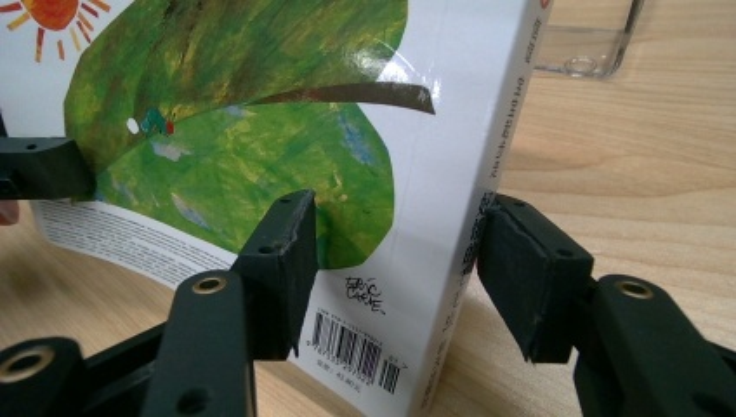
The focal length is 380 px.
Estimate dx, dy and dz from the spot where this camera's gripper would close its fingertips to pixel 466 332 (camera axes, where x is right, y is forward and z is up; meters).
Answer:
(0.026, 0.019, -0.037)

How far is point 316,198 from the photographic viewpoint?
9.6cm

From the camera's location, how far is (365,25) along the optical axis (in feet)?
0.270

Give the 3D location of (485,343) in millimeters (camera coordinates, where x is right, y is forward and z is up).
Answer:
(40, 128, -46)

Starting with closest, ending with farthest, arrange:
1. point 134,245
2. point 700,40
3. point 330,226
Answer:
1. point 330,226
2. point 134,245
3. point 700,40

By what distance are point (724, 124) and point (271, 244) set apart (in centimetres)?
19.5

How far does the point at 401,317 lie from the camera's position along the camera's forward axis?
0.298 ft

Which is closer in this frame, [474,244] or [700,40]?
[474,244]

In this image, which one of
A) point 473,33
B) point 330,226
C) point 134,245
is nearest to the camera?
point 473,33

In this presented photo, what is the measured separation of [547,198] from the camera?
15.8 centimetres

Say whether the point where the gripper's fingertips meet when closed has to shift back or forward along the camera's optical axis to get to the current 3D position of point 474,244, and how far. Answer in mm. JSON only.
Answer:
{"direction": "back", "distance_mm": 25}

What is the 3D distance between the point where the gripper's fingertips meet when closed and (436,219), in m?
0.032

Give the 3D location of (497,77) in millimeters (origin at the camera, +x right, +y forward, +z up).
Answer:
(25, 71, 25)

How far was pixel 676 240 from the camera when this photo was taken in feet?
0.436

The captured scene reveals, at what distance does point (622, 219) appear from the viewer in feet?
0.470

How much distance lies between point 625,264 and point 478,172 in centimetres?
9.3

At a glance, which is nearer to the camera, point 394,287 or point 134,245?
point 394,287

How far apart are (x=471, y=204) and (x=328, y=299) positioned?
0.046m

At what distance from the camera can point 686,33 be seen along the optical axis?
0.203 meters

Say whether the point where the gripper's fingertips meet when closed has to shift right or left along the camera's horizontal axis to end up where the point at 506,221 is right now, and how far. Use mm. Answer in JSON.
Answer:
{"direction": "right", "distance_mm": 21}

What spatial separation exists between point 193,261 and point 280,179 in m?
0.057

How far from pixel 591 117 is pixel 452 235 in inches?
5.70

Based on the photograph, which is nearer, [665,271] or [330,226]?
[330,226]

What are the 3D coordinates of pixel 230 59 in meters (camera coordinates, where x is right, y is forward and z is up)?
(-0.036, 0.100, 0.039)

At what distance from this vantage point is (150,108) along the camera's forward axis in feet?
0.400

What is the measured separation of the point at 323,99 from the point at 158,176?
7.5 cm

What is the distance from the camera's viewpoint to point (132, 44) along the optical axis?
0.116 metres
